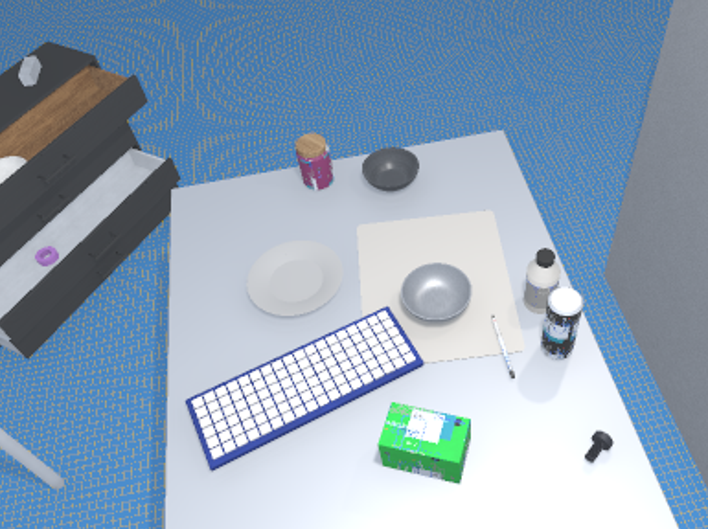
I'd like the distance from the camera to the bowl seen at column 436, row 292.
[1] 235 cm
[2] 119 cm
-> [2] 119 cm
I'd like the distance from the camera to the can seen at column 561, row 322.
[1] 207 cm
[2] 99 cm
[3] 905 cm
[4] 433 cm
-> [2] 99 cm
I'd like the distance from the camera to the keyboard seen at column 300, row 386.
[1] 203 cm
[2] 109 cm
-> [2] 109 cm
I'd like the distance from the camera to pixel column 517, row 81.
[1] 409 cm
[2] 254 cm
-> [2] 254 cm
